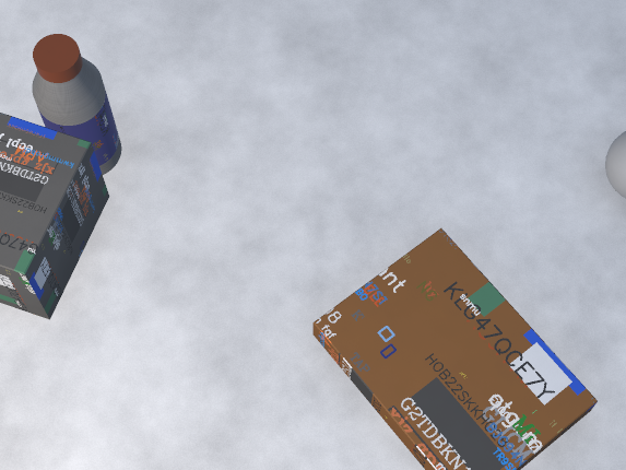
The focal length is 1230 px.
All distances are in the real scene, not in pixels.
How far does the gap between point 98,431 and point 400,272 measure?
234 mm

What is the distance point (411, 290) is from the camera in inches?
33.78

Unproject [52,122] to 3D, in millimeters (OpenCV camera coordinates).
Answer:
(-178, -77, 851)

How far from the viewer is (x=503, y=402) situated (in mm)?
825

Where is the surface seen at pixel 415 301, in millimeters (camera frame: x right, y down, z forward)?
(72, 46, 855)

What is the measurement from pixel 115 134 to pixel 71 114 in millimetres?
69

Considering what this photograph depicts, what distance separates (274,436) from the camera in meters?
0.842

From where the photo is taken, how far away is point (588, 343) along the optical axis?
2.851 ft

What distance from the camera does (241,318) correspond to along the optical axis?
0.877 m

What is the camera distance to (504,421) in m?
0.819

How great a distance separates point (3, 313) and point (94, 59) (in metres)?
0.216

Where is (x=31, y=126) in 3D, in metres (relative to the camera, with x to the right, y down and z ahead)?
(-0.191, -0.074, 0.844)

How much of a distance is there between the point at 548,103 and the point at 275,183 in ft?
0.732

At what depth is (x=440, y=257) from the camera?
0.868 metres

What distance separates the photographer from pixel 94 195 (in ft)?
2.893

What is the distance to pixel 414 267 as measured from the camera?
0.865 m

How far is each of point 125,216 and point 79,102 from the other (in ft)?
0.360
